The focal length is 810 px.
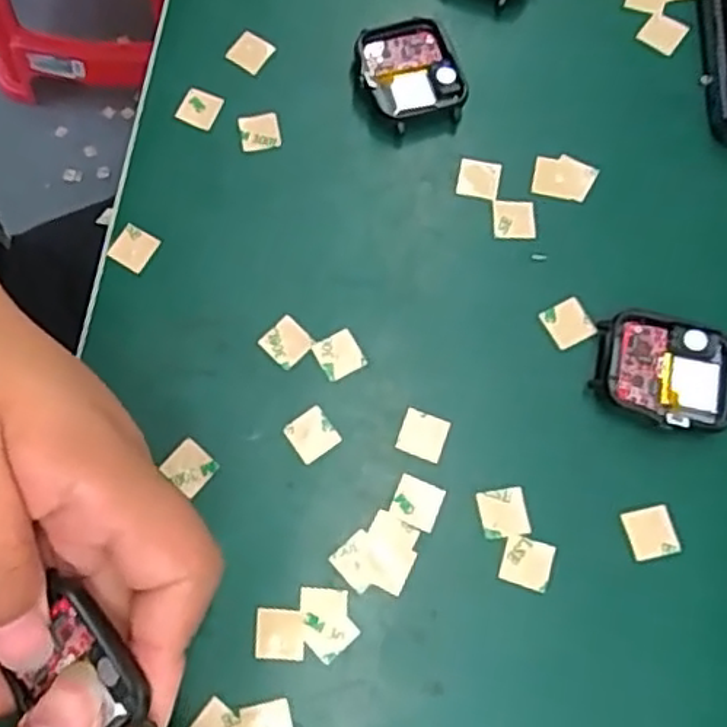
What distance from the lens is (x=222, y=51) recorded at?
328 mm

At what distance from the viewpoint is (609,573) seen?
28.6 centimetres

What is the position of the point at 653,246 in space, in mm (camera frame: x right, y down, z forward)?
(105, -44, 317)

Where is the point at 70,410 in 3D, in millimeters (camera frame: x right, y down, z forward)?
(-76, 12, 204)

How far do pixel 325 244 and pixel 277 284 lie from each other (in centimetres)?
2.5

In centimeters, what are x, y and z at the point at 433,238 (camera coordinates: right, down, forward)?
(2.5, -4.8, 31.2)

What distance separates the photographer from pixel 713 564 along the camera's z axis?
0.949 ft

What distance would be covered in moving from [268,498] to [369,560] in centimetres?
3.9

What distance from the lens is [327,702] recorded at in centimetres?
26.7

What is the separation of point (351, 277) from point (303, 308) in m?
0.022

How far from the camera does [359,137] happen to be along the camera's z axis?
0.320m

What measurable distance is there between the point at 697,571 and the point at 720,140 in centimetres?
16.3

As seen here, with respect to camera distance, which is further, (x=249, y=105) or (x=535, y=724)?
(x=249, y=105)

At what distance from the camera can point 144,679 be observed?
211 millimetres

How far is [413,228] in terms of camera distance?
311 millimetres

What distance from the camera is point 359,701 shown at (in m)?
0.269

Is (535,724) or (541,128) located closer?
(535,724)

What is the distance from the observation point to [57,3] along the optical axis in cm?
119.7

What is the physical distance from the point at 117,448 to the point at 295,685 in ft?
0.352

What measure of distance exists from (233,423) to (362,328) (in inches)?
2.27

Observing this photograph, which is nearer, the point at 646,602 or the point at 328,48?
the point at 646,602
